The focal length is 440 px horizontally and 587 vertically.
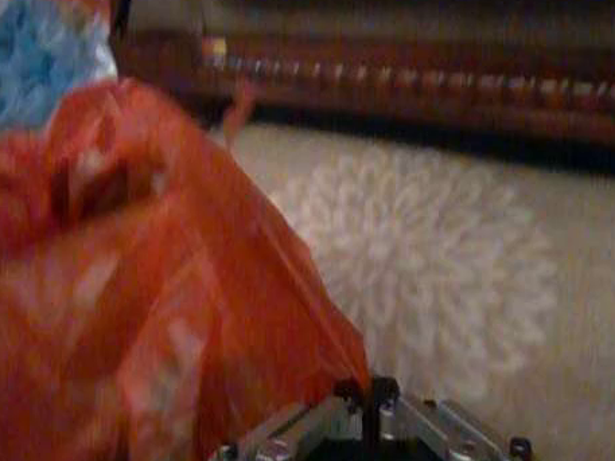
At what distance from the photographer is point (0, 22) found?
108.6 cm

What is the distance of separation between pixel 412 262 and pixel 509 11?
0.895 ft

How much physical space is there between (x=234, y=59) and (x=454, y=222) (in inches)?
17.35

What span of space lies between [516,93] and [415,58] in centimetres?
14.7

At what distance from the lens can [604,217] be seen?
0.565 meters

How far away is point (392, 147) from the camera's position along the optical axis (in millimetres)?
779

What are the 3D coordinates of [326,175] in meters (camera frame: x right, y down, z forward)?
(0.034, -0.071, 0.750)

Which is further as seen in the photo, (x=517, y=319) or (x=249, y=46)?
(x=249, y=46)

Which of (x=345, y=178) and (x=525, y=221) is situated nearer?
(x=525, y=221)

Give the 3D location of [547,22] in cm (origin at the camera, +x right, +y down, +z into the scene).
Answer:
(30.1, -19.7, 53.1)

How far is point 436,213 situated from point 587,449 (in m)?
0.321

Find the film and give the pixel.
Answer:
[102, 320]

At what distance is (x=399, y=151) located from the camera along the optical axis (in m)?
0.767

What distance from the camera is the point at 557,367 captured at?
0.432 m

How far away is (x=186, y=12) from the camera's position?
81.2 centimetres

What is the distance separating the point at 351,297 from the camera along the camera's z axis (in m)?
0.554

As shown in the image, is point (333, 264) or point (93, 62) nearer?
point (333, 264)

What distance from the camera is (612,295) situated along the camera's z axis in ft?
1.568
